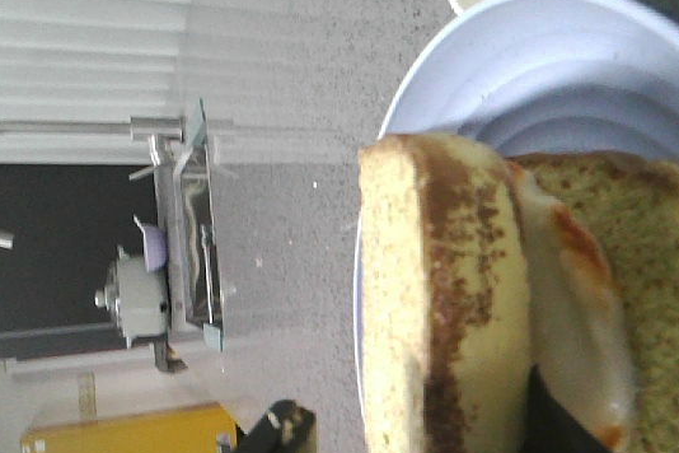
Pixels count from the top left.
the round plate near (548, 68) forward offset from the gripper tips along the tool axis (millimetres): 94
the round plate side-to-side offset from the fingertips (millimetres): right by 40
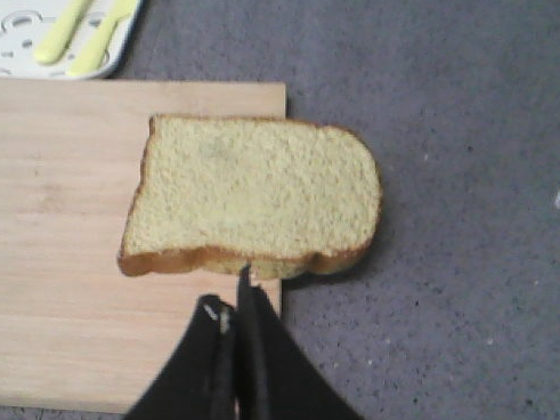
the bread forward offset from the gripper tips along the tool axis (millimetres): 197
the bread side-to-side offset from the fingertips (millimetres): right by 27
